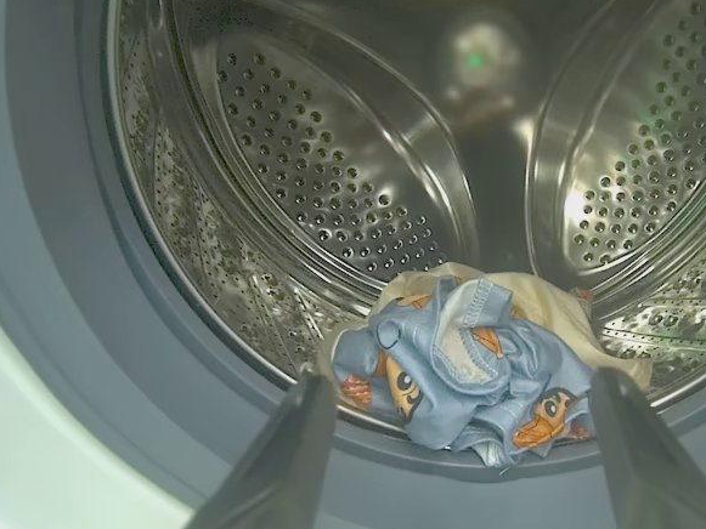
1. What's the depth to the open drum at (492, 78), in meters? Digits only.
0.498
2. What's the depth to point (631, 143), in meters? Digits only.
0.493
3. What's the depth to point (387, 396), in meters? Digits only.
0.298
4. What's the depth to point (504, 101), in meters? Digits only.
0.501
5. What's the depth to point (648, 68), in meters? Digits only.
0.467
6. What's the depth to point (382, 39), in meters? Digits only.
0.508
